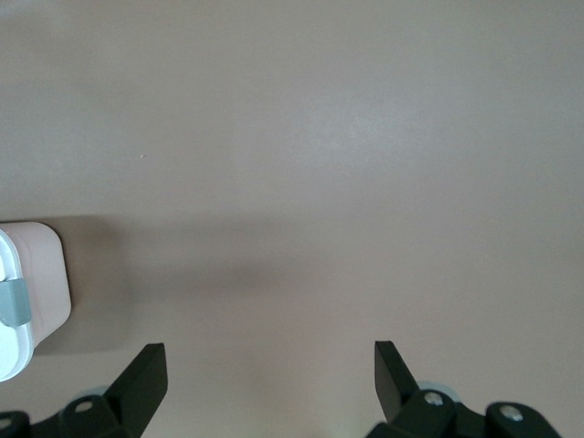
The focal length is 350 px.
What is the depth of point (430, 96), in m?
0.576
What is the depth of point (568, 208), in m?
0.599
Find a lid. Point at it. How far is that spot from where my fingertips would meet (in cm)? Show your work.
Where the fingertips would meet: pixel (270, 349), depth: about 16.4 cm
Lid: pixel (16, 346), depth: about 49.0 cm
Ahead = object depth - fingertip depth = 49.0 - 16.4 = 32.6 cm
Right of the fingertips: about -37.7 cm
Down from the fingertips: about 11.6 cm
Total distance = sqrt(ahead^2 + right^2 + down^2) = sqrt(32.6^2 + (-37.7)^2 + 11.6^2) = 51.2 cm
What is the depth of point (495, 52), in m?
0.564
